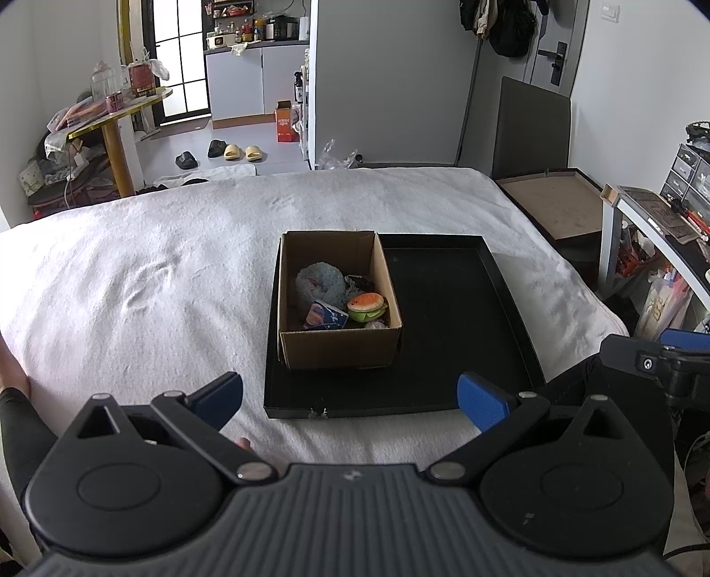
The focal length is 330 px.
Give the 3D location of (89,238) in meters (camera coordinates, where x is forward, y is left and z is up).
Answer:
(0.630, 0.659, 0.144)

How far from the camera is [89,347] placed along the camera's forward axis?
420 mm

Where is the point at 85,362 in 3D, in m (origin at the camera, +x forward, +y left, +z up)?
(0.401, 0.435, -0.110)

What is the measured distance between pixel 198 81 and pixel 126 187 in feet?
6.807

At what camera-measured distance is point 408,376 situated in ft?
1.411

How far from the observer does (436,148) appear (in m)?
1.753

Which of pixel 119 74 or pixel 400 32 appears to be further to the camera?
pixel 400 32

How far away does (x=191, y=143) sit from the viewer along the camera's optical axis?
2.148 metres

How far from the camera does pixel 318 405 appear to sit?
39.5cm

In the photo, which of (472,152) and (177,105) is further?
(177,105)

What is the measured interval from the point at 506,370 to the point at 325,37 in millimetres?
1579

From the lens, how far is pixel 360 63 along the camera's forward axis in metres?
1.333

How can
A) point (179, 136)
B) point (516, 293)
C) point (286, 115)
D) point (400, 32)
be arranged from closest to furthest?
point (516, 293)
point (400, 32)
point (286, 115)
point (179, 136)

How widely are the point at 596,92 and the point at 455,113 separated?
0.962 meters

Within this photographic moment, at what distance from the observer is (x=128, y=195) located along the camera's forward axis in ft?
3.481

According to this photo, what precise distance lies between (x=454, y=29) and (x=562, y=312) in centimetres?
158.2

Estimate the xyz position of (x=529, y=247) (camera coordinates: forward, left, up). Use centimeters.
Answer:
(65.0, -39.4, 10.7)

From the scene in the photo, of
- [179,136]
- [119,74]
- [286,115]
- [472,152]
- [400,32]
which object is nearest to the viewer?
[119,74]

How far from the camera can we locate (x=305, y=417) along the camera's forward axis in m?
0.383

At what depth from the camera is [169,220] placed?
26.77 inches

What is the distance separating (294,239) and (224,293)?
15.1 cm

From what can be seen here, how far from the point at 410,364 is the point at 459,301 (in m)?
0.155
